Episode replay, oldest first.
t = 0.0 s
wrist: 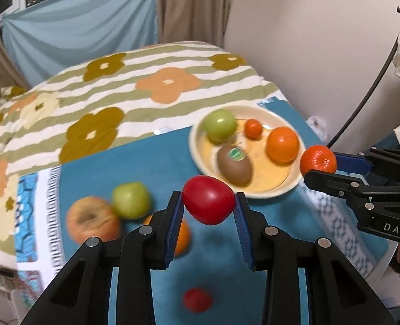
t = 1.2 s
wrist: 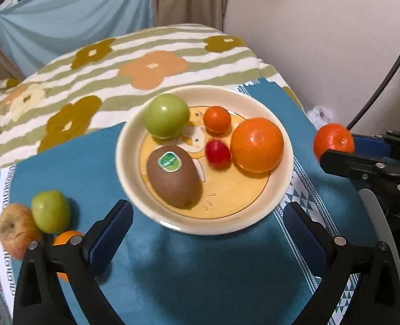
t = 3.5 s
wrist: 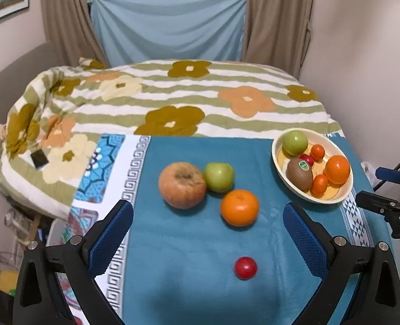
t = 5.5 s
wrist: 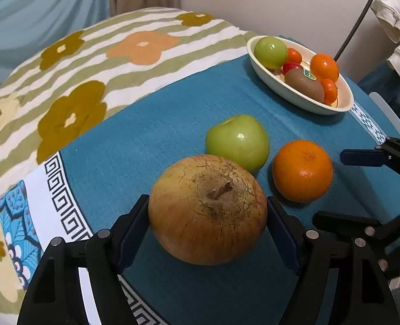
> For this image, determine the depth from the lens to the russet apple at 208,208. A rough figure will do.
8 cm
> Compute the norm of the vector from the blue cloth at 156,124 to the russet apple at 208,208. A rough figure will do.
13 cm
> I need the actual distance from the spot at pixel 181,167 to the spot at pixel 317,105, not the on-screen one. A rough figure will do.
18 cm
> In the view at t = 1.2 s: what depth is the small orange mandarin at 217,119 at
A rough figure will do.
21 cm
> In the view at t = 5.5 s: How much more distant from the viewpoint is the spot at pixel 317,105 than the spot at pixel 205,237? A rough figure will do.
10 cm
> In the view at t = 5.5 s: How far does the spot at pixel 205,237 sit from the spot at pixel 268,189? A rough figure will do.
10 cm
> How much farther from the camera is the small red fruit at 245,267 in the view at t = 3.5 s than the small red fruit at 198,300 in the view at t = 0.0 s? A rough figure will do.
5 cm
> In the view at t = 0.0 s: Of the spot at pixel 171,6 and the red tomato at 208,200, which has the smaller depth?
the red tomato at 208,200
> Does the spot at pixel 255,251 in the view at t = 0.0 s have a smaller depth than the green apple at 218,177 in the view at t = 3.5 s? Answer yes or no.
yes
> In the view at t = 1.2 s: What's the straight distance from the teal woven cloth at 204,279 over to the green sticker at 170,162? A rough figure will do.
12 cm
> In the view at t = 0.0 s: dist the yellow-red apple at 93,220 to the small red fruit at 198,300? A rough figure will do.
15 cm
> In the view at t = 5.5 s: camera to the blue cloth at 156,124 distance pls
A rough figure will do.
19 cm
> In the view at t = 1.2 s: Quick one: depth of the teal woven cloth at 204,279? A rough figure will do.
15 cm
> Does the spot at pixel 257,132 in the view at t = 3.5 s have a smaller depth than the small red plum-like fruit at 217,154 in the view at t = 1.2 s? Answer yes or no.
no
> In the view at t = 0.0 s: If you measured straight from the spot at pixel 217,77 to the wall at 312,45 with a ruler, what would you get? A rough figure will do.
52 cm
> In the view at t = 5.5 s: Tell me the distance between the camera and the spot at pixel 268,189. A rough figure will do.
16 cm
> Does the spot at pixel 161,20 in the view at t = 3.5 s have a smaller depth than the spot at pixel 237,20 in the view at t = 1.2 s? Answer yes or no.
no
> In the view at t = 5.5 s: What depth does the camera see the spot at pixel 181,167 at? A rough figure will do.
10 cm
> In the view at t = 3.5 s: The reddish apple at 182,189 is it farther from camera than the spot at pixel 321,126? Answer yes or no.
no
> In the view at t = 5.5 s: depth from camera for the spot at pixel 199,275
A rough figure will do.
12 cm
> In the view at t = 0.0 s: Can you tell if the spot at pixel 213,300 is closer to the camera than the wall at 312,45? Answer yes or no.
yes
